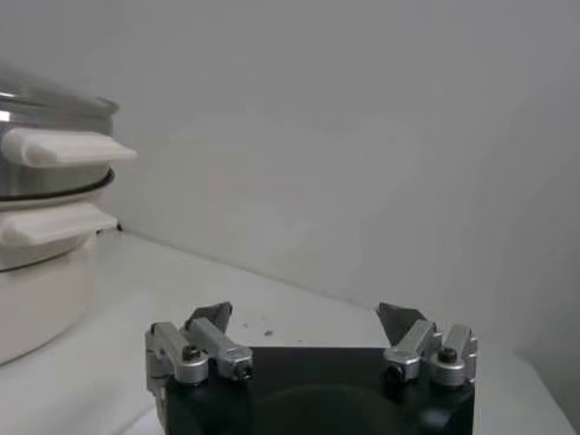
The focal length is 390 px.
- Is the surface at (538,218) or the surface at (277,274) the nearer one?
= surface at (538,218)
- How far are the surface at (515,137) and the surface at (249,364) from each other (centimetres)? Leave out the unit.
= 47.5
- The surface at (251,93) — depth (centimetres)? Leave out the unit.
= 56.4
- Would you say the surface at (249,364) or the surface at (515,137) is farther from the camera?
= surface at (515,137)
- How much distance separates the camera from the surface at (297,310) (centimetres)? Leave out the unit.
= 52.2
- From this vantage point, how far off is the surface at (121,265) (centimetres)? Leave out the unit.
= 54.0
